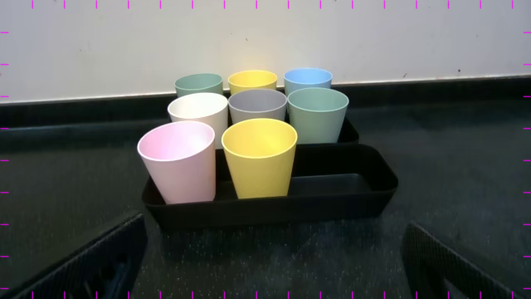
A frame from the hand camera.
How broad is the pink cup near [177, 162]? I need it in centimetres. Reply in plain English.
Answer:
Roughly 6.7 centimeters.
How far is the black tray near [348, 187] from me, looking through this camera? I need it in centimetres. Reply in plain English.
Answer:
Looks like 33.0 centimeters.
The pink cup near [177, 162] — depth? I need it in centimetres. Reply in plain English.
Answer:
Approximately 24.4 centimeters.
